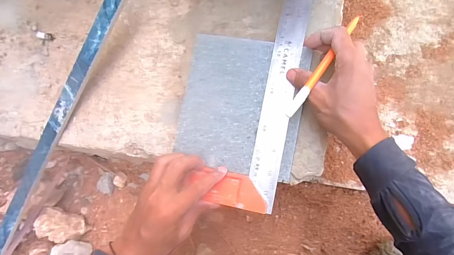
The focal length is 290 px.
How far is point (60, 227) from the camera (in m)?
0.50
